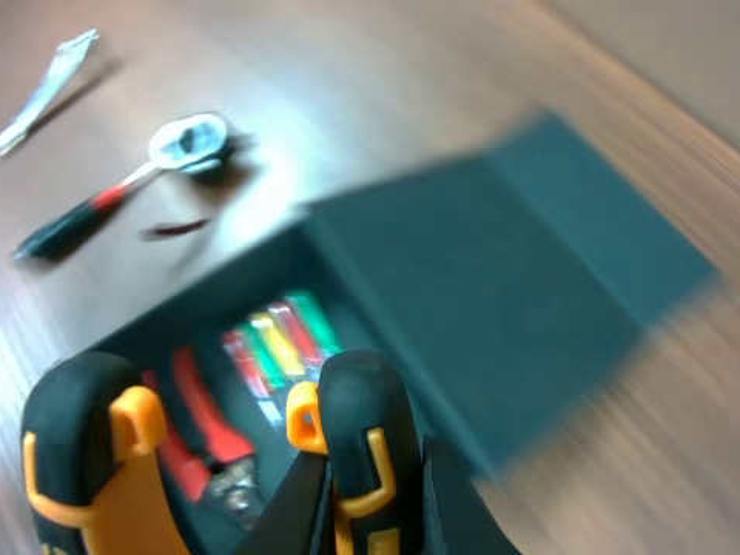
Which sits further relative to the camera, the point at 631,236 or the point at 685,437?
the point at 631,236

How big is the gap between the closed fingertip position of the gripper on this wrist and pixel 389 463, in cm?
2.0

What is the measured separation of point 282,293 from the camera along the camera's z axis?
0.382 m

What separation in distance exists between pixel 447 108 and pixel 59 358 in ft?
1.235

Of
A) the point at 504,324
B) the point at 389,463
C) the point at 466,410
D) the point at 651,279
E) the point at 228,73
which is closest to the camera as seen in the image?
the point at 389,463

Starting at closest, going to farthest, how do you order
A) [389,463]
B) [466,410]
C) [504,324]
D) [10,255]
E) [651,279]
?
[389,463], [466,410], [504,324], [651,279], [10,255]

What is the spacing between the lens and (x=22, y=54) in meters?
0.490

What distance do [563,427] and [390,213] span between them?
19.2 centimetres

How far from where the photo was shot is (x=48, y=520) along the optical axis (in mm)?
82

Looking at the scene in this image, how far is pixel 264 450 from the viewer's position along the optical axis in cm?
35.2

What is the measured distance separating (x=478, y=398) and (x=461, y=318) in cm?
5.5

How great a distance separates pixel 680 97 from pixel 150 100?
47.1 cm

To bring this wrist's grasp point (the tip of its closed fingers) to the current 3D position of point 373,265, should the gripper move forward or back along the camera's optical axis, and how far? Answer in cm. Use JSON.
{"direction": "forward", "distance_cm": 22.2}

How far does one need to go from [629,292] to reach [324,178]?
258 mm

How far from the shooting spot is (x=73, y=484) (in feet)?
0.268

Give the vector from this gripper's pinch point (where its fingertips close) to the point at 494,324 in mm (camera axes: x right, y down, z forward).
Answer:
(81, -4, 234)

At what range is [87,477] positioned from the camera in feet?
0.272

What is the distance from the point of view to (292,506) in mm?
66

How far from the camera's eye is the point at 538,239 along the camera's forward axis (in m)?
0.392

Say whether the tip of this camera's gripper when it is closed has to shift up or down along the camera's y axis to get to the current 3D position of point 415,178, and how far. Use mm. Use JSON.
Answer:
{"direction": "up", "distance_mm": 111}

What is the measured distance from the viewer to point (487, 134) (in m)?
0.427

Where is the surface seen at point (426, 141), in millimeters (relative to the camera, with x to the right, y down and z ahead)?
(49, -117, 429)

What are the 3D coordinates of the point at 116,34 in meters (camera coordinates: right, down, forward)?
(-0.249, -0.239, 0.492)

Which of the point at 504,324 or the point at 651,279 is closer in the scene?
the point at 504,324

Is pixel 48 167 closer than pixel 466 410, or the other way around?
pixel 466 410

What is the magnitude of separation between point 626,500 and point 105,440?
0.347 m

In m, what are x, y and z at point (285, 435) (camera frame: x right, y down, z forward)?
(-0.059, 0.112, 0.355)
